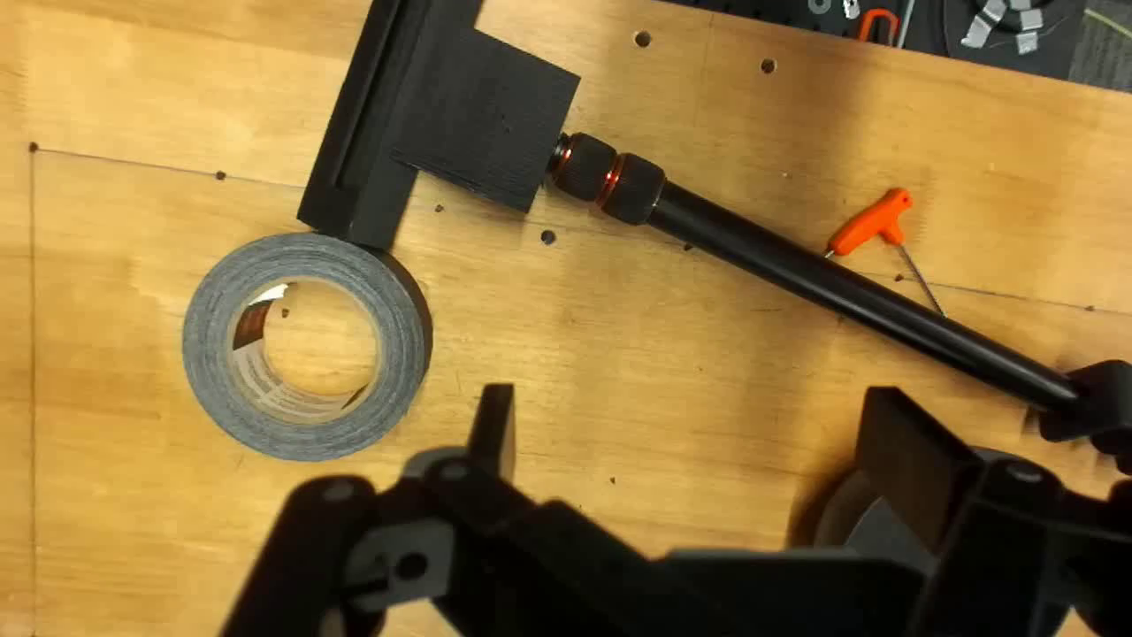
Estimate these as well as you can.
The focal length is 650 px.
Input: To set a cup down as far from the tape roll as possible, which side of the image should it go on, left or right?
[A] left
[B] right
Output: B
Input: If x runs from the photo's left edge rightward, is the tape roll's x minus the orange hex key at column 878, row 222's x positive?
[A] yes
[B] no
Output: B
